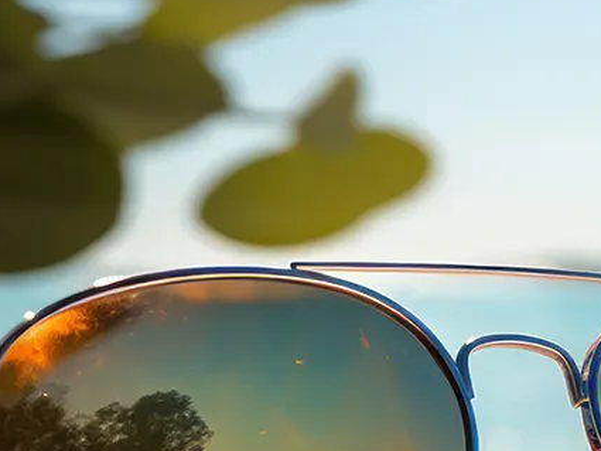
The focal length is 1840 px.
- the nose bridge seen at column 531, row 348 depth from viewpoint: 251 mm.
